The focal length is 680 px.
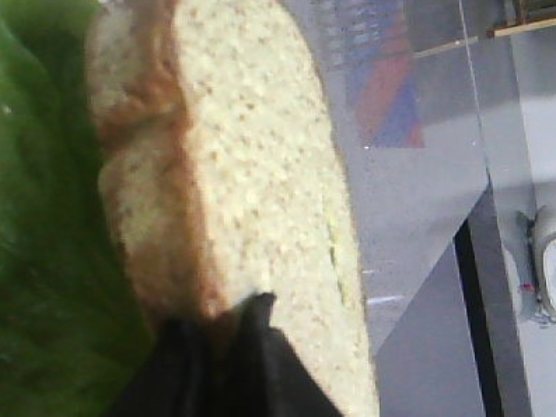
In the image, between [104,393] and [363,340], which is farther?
[363,340]

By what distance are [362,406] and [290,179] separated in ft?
0.195

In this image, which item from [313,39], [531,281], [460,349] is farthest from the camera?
[531,281]

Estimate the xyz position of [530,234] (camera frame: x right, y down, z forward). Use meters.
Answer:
(0.452, 0.047, 1.278)

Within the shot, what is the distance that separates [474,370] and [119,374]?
92.6 cm

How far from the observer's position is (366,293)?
0.432 m

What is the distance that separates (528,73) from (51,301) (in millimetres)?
1481

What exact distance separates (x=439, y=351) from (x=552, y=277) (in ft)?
1.131

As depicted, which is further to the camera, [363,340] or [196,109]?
[363,340]

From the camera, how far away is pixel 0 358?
5.28 inches

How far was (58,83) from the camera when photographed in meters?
0.145

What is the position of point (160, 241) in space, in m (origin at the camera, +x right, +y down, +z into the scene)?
(-0.020, 0.005, 0.113)

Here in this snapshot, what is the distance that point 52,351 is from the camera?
0.455ft

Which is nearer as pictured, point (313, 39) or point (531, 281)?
point (313, 39)

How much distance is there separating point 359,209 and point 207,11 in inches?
12.75

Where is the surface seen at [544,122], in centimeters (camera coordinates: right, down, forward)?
(55.1, -17.9, 148.5)

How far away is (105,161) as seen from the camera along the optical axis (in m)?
0.121

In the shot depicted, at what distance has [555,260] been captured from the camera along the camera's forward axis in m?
1.222

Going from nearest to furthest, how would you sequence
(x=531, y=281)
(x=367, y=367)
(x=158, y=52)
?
(x=158, y=52)
(x=367, y=367)
(x=531, y=281)

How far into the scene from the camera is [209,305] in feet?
0.367

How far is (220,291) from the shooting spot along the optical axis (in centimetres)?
11.3

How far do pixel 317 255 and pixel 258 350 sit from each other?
53mm

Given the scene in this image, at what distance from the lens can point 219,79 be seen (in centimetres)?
12.5
